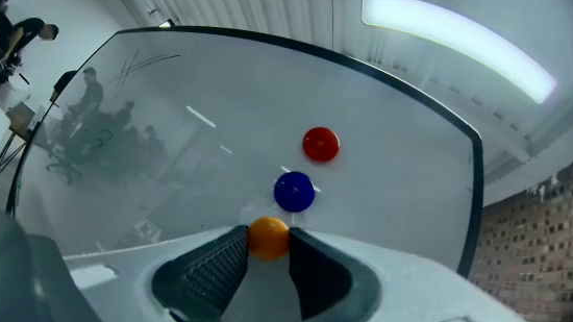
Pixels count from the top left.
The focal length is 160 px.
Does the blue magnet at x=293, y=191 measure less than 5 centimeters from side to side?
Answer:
Yes.
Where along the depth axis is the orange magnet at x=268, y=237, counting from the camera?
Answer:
9.8 centimeters.
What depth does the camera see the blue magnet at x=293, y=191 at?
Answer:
10.2 centimeters.
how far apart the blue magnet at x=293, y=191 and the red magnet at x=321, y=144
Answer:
4.0 centimeters.
